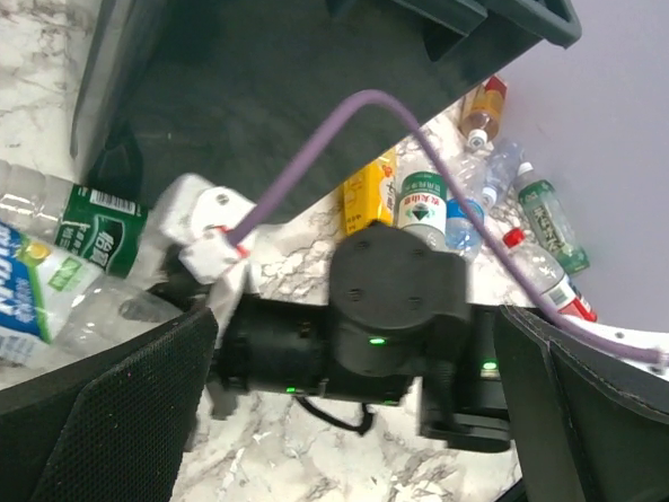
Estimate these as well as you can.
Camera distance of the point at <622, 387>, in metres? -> Approximately 0.079 m.
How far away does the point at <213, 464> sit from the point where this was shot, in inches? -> Approximately 16.1 in.
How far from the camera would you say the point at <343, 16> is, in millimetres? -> Approximately 246 mm.
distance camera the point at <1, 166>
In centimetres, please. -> Approximately 36.4 cm.
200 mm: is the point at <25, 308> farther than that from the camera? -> Yes.
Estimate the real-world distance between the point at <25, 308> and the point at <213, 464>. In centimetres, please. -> Approximately 20.5 cm.
